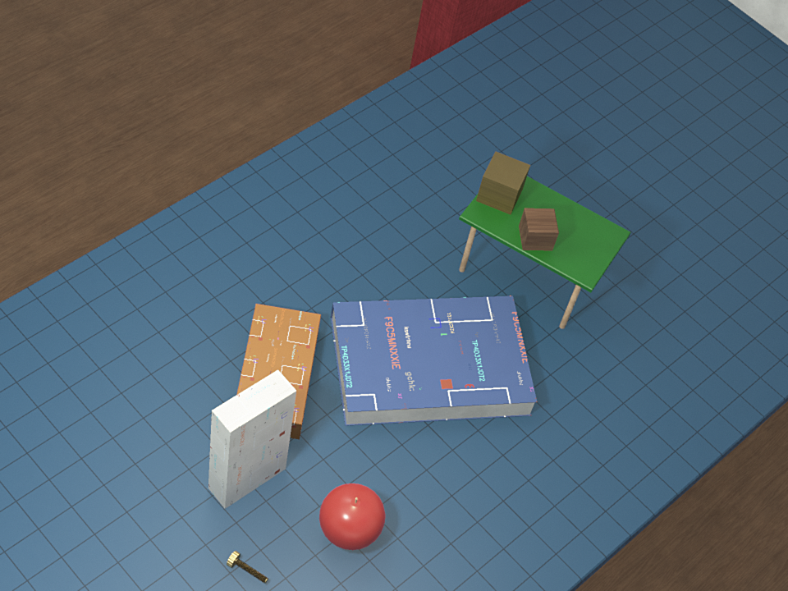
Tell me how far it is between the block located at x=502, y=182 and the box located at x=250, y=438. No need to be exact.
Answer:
0.5 m.
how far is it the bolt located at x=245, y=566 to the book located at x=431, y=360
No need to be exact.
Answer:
0.4 m.
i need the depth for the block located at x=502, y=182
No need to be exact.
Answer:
1.8 m.
